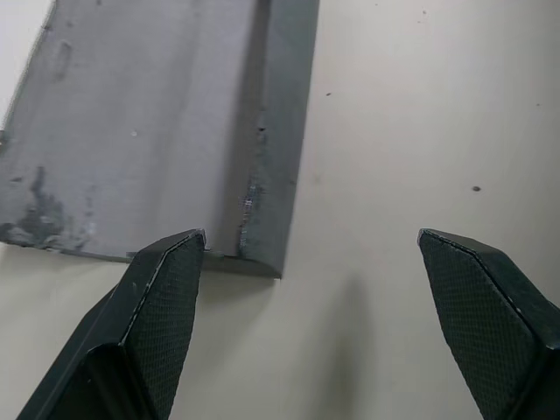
How distant is pixel (321,359) from pixel (170,153) (centimetres)? A rough figure will do. Leave out the unit. 11
How distant is pixel (503,319) from pixel (241,80) (centimetres)? A rough figure will do. Leave out the unit. 15
How distant is pixel (15,212) from pixel (89,254) (centimetres)? A rough figure will do. Leave out the unit. 3
pixel (503,319) vs pixel (241,80), which is further away pixel (241,80)
Answer this for the image: pixel (321,359) closer to the camera than pixel (15,212)? Yes or no? yes
Quick one: pixel (170,153) nearer the lens than pixel (329,322)? Yes or no? no
What's the camera's distance to pixel (89,254) (centimetres)? A rough figure will do. Leave out the unit. 15
